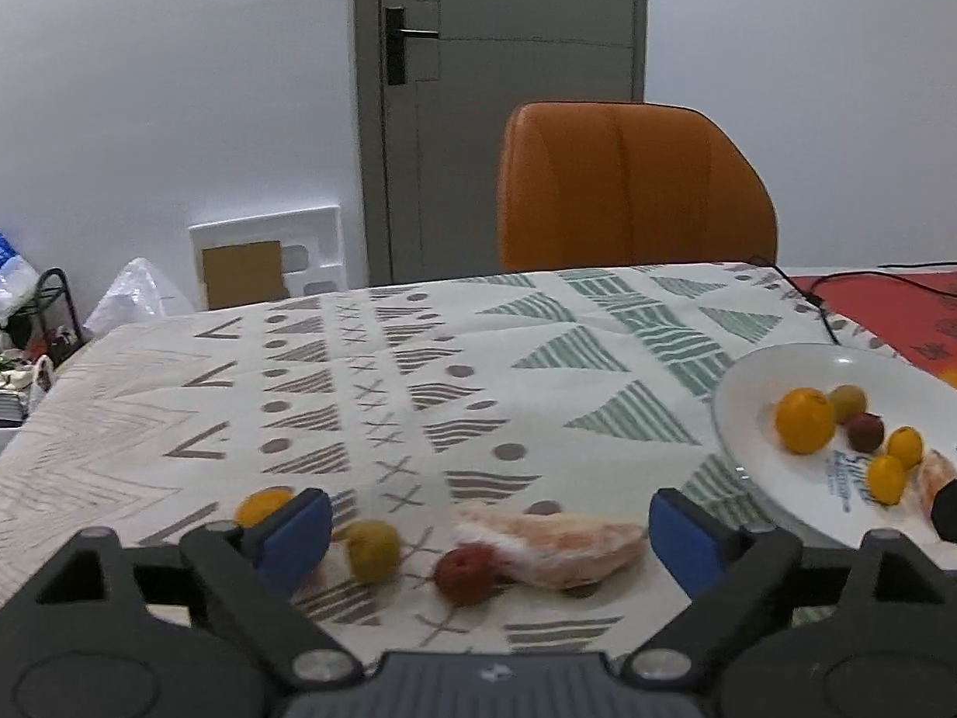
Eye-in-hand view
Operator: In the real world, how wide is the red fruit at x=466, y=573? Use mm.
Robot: Approximately 28 millimeters.
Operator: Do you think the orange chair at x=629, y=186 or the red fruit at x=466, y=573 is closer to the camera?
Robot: The red fruit.
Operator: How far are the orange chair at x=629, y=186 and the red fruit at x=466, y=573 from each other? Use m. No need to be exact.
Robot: Approximately 0.72 meters.
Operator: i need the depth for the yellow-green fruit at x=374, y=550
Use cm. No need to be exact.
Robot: Approximately 22 centimeters.
